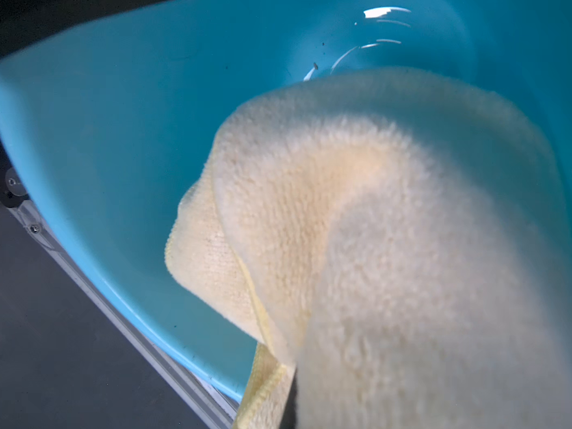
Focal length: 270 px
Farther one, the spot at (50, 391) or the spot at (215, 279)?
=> The spot at (50, 391) is farther.
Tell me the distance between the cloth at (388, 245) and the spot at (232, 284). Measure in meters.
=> That's roughly 0.052 m.
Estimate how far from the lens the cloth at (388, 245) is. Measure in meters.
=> Close to 0.055 m.
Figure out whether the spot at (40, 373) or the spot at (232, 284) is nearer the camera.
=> The spot at (232, 284) is closest.
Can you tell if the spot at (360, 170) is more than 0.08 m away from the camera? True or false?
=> false
